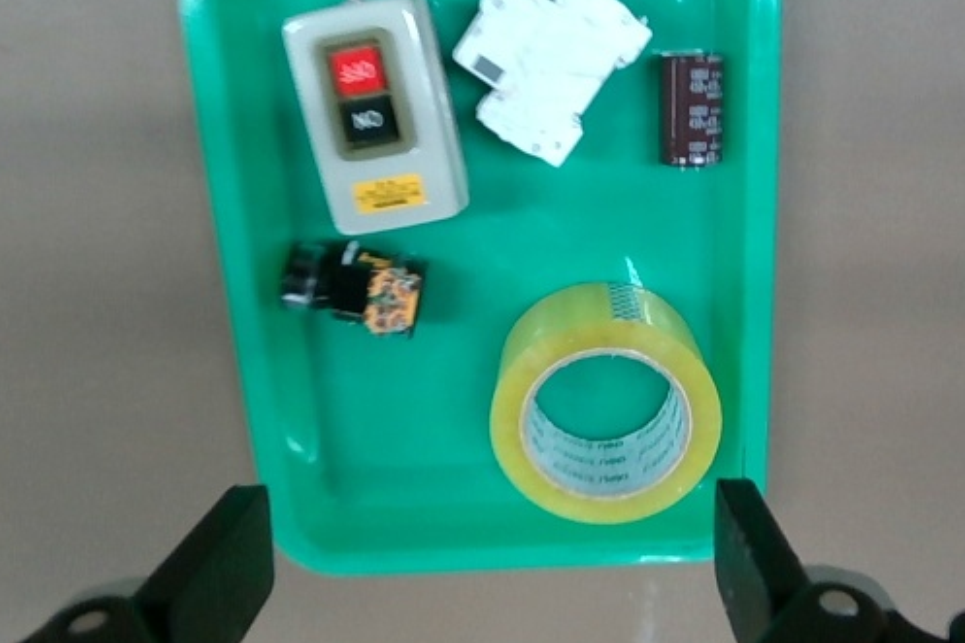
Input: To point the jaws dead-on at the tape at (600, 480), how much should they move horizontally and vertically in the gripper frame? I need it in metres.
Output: 0.039 m right, then 0.092 m down.
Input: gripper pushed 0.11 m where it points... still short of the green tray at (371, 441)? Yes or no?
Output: Yes.
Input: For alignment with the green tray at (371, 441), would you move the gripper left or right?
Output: Left.
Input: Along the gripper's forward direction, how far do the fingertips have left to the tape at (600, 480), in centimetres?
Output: ~20.8 cm.
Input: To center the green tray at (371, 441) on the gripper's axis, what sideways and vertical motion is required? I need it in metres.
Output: 0.085 m left, then 0.086 m down.
